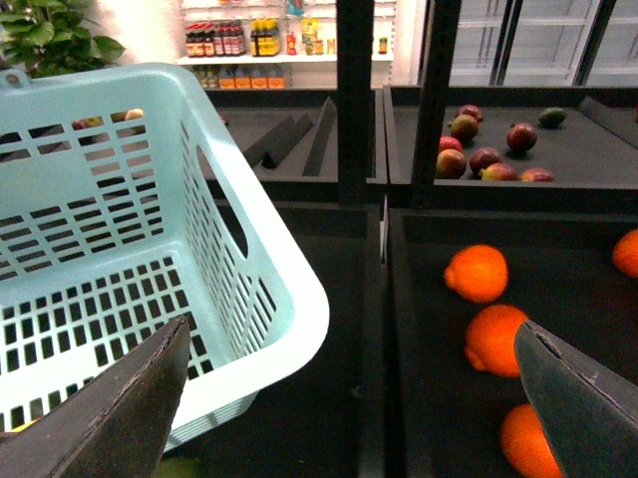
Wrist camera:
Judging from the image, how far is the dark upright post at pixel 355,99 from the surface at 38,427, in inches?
23.9 inches.
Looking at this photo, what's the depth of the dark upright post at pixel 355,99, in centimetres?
60.7 centimetres.
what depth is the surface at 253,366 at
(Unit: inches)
6.8 inches.
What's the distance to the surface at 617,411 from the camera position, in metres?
0.070 metres.
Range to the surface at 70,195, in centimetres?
35.3 centimetres.
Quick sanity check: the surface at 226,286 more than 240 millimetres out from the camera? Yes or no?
Yes.
